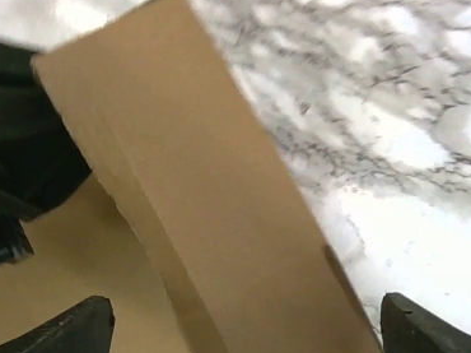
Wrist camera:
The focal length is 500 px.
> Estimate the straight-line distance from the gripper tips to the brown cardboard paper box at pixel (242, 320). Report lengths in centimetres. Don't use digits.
one centimetre
